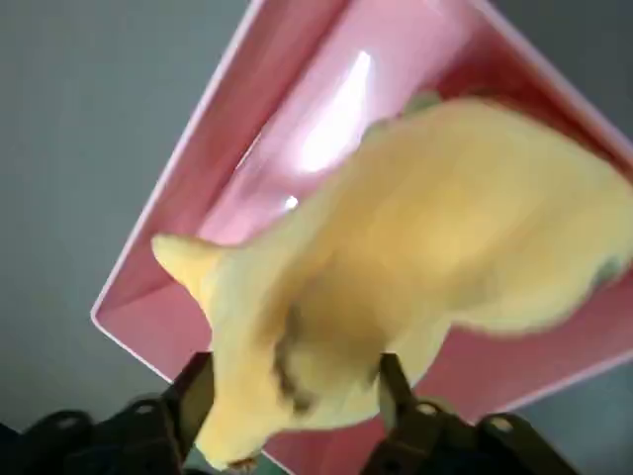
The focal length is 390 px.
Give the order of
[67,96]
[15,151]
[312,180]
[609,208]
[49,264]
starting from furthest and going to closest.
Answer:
[49,264] → [15,151] → [67,96] → [312,180] → [609,208]

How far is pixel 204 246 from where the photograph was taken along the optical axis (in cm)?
21.0

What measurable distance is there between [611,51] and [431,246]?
6.90 inches

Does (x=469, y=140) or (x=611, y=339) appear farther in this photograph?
(x=611, y=339)

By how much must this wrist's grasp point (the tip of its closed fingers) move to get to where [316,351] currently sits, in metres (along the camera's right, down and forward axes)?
(0.007, -0.010, -0.011)

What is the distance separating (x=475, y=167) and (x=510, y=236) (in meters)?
0.028

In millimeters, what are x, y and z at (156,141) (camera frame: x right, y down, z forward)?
(-136, -86, 322)

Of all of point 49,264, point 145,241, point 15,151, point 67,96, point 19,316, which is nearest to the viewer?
point 145,241

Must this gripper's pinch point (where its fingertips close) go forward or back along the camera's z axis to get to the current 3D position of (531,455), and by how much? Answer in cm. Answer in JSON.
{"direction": "back", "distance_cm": 7.1}

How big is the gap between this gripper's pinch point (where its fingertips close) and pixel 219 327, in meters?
0.037

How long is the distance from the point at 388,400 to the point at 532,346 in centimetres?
15.8

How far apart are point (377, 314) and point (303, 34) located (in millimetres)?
166

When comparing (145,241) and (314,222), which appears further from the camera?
(145,241)

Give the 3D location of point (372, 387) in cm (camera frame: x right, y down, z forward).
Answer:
(2.1, 5.7, 15.1)

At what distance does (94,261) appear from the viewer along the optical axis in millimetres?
417

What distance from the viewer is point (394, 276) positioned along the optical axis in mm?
145

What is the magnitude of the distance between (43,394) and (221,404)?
621 millimetres

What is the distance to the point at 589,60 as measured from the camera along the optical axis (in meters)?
0.215

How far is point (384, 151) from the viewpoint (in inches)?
6.03

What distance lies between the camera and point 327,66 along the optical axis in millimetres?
258

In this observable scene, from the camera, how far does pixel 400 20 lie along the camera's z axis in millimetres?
233

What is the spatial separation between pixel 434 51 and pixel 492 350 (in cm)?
20.2

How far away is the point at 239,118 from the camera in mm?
236

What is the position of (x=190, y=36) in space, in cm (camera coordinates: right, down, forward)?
(-9.2, -14.8, 27.3)

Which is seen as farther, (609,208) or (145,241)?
(145,241)

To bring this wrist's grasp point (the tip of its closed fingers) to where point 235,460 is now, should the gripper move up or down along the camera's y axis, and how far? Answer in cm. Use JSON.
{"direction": "down", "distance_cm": 5.1}

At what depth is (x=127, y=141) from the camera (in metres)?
0.330
